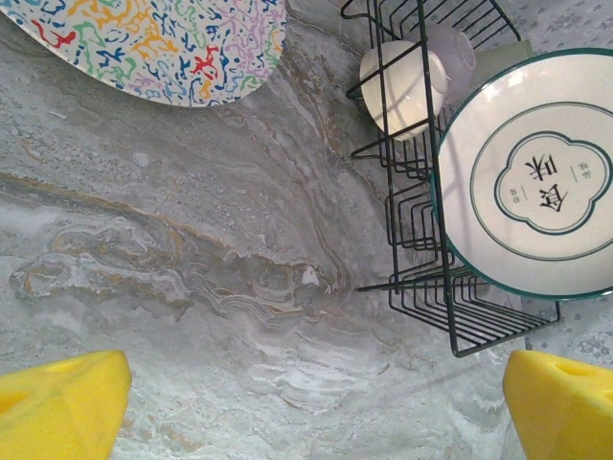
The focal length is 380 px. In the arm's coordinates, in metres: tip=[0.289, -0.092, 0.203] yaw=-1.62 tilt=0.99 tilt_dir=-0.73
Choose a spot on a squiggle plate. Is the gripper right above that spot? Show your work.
Squiggle plate: at (190, 53)
Where the gripper would land: (101, 347)
Error right in the picture ≈ 0.028 m
Error up in the picture ≈ 0.216 m
Picture right, in the arm's axes = (cos(yaw), sin(yaw)) = (cos(-1.62), sin(-1.62)) = (-0.049, -0.999)
Picture up, in the arm's axes = (-sin(yaw), cos(yaw)) = (0.999, -0.049)
Move = error right × picture right + error up × picture up = 0.028 × (-0.049, -0.999) + 0.216 × (0.999, -0.049) = (0.214, -0.039) m
Target = tip + move = (0.289, -0.092) + (0.214, -0.039) = (0.503, -0.131) m
Distance to move = √(0.214² + (-0.039)²) = 0.218 m
Lined up (within 0.02 m)? 0.218 ≥ 0.02, so no
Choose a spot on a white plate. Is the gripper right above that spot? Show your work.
White plate: at (527, 149)
Where the gripper would land: (101, 347)
Error right in the picture ≈ 0.286 m
Error up in the picture ≈ 0.169 m
Picture right, in the arm's axes = (cos(yaw), sin(yaw)) = (cos(-1.62), sin(-1.62)) = (-0.049, -0.999)
Picture up, in the arm's axes = (-sin(yaw), cos(yaw)) = (0.999, -0.049)
Move = error right × picture right + error up × picture up = 0.286 × (-0.049, -0.999) + 0.169 × (0.999, -0.049) = (0.155, -0.294) m
Target = tip + move = (0.289, -0.092) + (0.155, -0.294) = (0.444, -0.386) m
Distance to move = √(0.155² + (-0.294)²) = 0.332 m
Lined up (within 0.02 m)? 0.332 ≥ 0.02, so no
